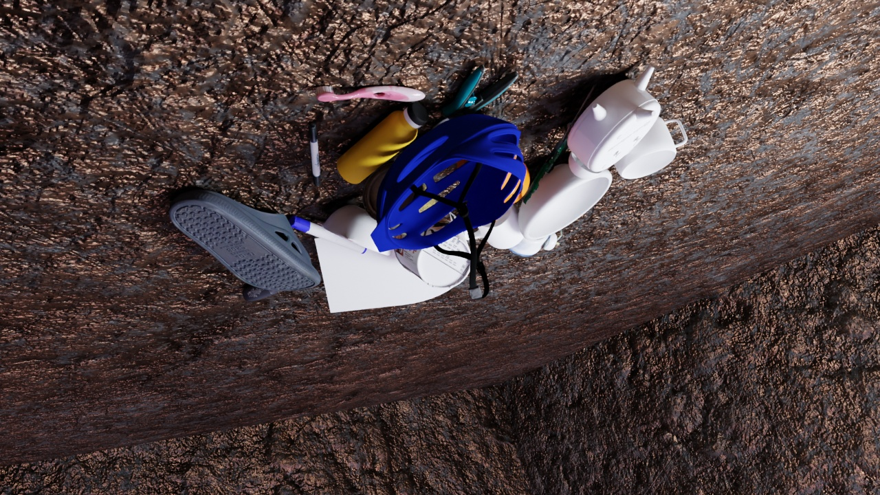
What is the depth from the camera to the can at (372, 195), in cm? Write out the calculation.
Edge pixels: (381, 166), (430, 231)
True size across the view ≈ 11.9 cm
Apparent size = √((430 − 381)² + (231 − 166)²) = 81 px
Focal length ≈ 630 px
Depth = focal length × true size / apparent size = 630 × 11.9 / 81 = 92.6 cm
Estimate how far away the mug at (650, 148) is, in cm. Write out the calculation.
Edge pixels: (680, 120), (625, 179)
True size across the view ≈ 12.6 cm
Apparent size = √((680 − 625)² + (179 − 120)²) = 81 px
Depth = focal length × true size / apparent size = 630 × 12.6 / 81 = 98.0 cm
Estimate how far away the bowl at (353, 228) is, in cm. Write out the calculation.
Edge pixels: (322, 224), (377, 251)
True size across the view ≈ 9.6 cm
Apparent size = √((377 − 322)² + (251 − 224)²) = 61 px
Depth = focal length × true size / apparent size = 630 × 9.6 / 61 = 99.1 cm
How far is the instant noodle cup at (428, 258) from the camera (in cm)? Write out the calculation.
Edge pixels: (394, 254), (469, 254)
True size across the view ≈ 12.0 cm
Apparent size = 469 − 394 = 75 px
Depth = focal length × true size / apparent size = 630 × 12.0 / 75 = 100.8 cm
